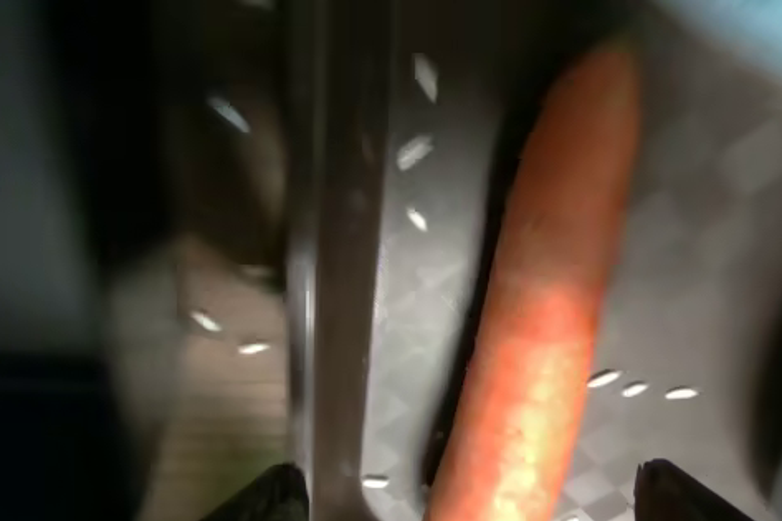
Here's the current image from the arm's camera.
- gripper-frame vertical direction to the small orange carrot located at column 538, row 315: up
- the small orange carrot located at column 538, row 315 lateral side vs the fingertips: right
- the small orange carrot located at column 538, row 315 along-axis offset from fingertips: 1.6 centimetres
